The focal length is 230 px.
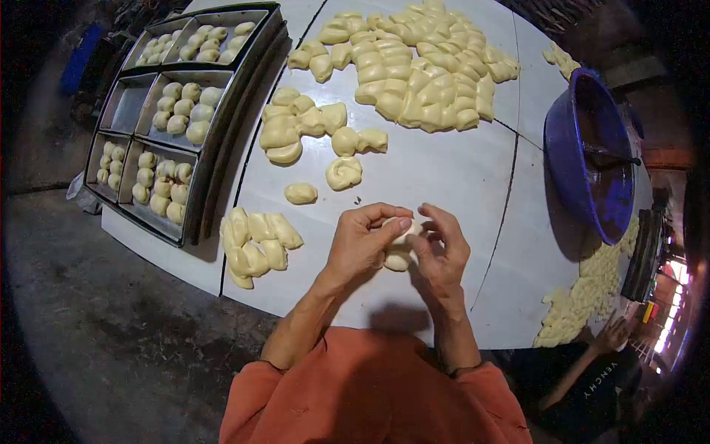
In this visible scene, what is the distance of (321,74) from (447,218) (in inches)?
12.51

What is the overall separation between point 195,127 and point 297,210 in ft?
0.747

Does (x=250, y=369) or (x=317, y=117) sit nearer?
(x=250, y=369)

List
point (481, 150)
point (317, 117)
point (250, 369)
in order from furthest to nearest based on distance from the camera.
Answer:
point (481, 150), point (317, 117), point (250, 369)

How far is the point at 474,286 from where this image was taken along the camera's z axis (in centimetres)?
39.8

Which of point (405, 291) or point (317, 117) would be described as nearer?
point (317, 117)

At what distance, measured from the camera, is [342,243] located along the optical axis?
0.276m

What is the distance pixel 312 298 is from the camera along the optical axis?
287mm

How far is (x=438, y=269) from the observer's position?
0.276 meters

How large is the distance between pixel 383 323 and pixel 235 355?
542 millimetres

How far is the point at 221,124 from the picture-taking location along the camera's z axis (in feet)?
0.919

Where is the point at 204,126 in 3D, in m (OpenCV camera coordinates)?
(-0.238, -0.154, 0.277)

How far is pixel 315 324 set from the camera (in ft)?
0.989

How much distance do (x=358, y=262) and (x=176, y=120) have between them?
15.44 inches

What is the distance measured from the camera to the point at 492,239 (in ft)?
1.284

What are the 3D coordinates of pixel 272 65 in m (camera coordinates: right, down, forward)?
(-0.159, -0.306, 0.340)

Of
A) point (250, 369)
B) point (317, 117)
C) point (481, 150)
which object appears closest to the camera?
point (250, 369)

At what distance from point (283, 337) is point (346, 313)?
0.130 meters

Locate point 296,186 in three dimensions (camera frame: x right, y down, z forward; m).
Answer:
(-0.094, -0.058, 0.352)

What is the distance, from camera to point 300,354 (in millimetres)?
296

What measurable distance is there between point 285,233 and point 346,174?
13.6cm

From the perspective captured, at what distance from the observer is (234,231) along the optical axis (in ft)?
1.151
